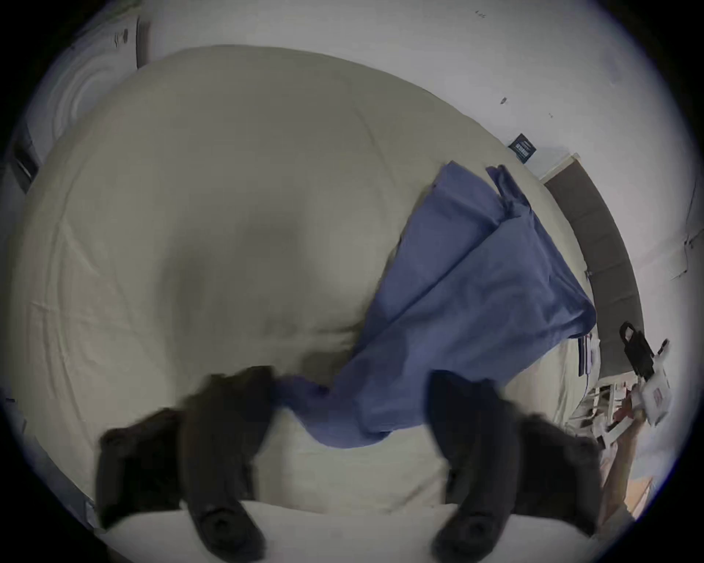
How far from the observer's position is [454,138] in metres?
0.37

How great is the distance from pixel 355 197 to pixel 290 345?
0.14 m

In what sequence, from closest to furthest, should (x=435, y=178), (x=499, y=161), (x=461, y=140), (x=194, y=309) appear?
(x=194, y=309), (x=435, y=178), (x=461, y=140), (x=499, y=161)

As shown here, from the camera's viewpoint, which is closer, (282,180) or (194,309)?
(194,309)

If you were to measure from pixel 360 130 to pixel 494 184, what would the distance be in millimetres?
321

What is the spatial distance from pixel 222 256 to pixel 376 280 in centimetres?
11.8

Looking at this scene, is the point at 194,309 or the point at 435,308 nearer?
the point at 194,309

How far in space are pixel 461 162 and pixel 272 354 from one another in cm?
42.8

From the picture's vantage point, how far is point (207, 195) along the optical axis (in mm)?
136

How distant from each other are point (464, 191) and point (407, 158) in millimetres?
92

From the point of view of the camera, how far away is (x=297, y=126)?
19.8 centimetres

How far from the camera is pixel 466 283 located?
0.638 feet

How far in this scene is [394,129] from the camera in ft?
0.89

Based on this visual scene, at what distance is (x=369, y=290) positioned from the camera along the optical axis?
6.30 inches

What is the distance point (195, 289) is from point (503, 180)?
1.821 ft

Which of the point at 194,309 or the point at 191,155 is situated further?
the point at 191,155

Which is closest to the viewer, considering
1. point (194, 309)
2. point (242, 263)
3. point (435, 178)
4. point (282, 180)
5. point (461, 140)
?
point (194, 309)

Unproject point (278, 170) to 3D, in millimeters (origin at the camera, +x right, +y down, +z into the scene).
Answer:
(-69, -103, 167)

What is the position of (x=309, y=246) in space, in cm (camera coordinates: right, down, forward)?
(-3.2, -2.7, 15.4)

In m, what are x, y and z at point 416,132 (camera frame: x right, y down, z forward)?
(0.113, -0.266, 0.296)

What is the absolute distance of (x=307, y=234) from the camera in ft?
0.51

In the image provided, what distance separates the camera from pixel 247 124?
0.18 metres

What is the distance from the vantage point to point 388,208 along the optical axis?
196mm
